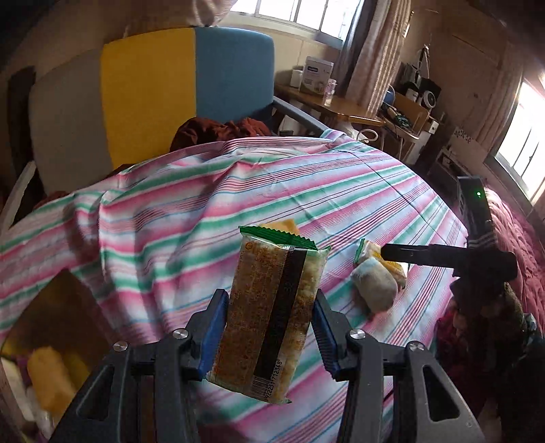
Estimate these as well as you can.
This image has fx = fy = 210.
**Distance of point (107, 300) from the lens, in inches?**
The depth is 7.8 inches.

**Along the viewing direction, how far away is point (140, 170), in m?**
The depth is 0.383 meters.

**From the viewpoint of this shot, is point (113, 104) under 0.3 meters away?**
Nope.

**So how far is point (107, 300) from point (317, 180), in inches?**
17.4 inches or so.

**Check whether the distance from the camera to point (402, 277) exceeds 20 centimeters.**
Yep.

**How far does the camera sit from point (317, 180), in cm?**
The camera is 43.8 centimeters from point (317, 180).

